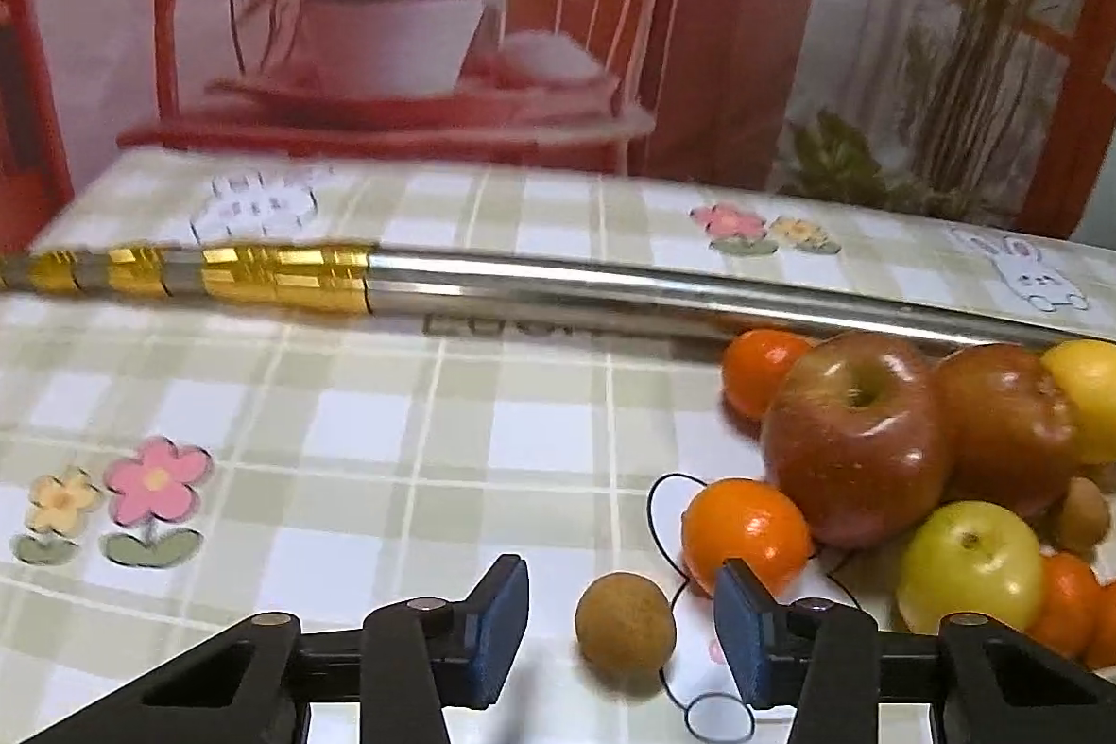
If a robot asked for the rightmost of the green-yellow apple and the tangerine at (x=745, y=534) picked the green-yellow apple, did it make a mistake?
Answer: No
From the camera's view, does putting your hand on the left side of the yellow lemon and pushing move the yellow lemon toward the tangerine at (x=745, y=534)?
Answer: No
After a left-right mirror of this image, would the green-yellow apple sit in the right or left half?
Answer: Left
